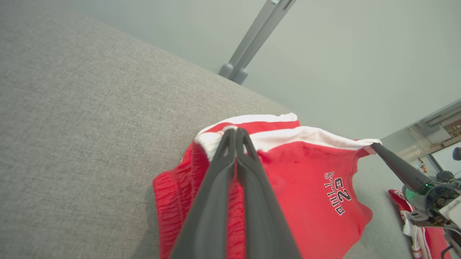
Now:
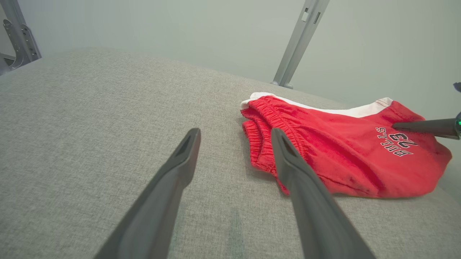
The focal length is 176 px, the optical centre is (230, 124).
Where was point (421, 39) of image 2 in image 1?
[375, 53]
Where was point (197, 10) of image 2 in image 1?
out of view
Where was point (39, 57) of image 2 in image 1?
out of view
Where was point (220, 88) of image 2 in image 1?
[144, 83]
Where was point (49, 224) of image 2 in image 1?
out of view
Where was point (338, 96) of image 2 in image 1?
[290, 90]
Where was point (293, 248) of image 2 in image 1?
out of view
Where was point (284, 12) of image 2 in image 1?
out of view
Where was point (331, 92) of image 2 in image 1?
[284, 86]
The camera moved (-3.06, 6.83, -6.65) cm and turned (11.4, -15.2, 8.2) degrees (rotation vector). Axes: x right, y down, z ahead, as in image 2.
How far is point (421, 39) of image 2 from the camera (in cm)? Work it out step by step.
In image 1: (375, 53)
Lens distortion: too large to triangulate
Estimated depth ~ 55.7 cm
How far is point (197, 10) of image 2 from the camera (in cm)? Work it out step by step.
In image 1: out of view, so can't triangulate
Estimated depth ~ 56.1 cm
